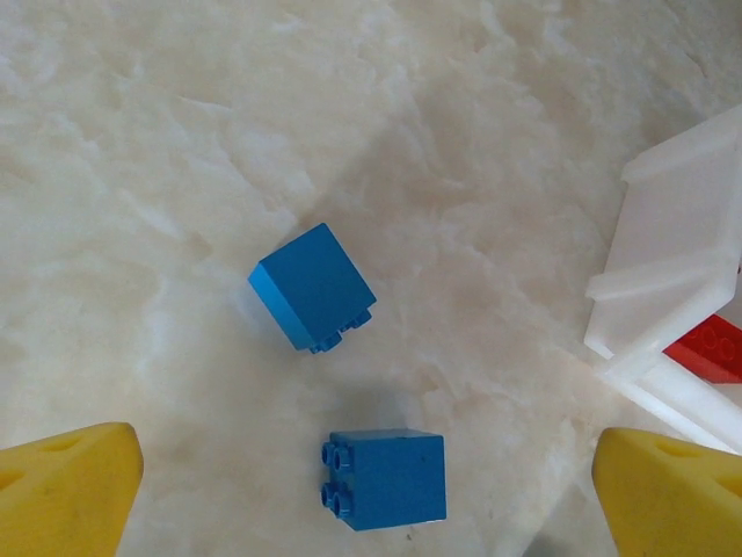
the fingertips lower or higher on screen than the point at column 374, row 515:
higher
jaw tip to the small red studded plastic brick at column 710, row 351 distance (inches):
10
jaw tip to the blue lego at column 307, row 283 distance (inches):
4
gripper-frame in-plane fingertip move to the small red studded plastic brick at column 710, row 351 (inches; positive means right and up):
[8, -3]
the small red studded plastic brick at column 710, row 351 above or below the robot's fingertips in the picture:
above
